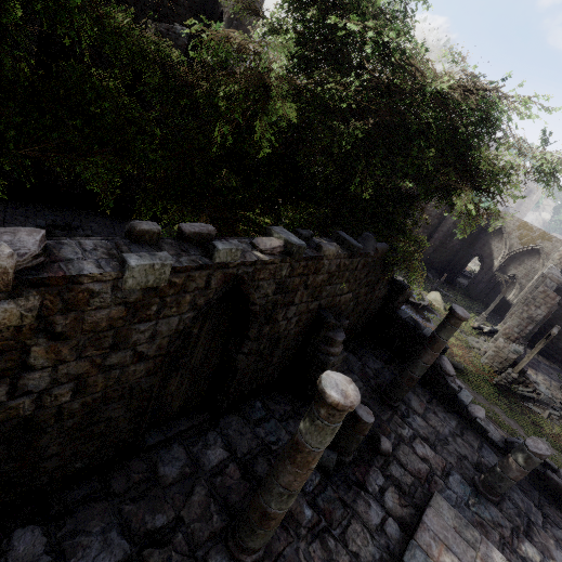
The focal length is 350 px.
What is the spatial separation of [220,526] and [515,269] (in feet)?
135

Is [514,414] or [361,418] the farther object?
[514,414]

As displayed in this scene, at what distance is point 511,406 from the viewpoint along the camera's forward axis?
19417 mm

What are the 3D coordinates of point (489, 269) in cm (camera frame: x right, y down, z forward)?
(2354, -145, 3861)

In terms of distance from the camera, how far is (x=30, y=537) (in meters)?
5.56

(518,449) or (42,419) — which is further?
(518,449)

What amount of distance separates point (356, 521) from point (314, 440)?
4.34 m

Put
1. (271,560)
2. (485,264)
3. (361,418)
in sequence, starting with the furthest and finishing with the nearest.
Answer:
(485,264)
(361,418)
(271,560)

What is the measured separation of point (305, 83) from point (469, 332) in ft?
81.6

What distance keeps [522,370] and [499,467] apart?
14.4 m

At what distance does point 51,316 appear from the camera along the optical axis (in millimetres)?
3863

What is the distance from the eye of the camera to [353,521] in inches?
312

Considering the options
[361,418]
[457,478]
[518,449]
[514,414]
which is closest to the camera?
[361,418]

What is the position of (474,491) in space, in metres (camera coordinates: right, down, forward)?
(5.55, 5.96, 10.26)

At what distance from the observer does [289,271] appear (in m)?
6.99

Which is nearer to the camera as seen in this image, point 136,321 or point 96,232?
point 136,321

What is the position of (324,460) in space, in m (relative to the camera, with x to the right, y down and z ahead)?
(1.05, 4.27, 8.60)

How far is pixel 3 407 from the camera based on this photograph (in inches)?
167

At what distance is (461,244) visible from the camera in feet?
129

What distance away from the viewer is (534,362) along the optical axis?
88.2 ft

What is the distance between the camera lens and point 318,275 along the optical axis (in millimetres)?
8036

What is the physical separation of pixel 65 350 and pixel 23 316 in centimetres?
84

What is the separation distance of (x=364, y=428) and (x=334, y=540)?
2.29 metres
